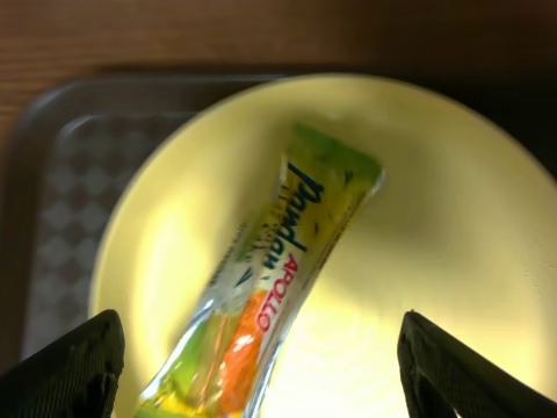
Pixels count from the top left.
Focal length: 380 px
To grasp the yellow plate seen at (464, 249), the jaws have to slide right.
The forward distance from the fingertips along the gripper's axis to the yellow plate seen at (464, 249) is 5.3 cm.
